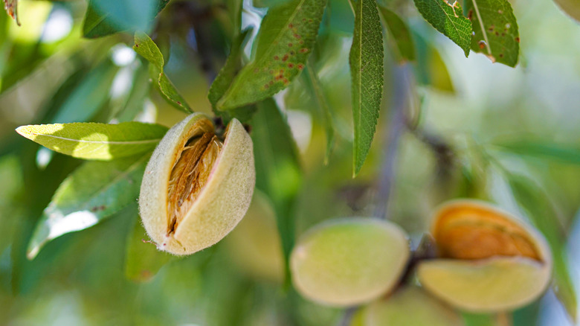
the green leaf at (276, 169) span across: 16mm
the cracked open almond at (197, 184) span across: 37mm
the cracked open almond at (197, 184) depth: 198mm
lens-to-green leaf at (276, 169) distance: 284mm
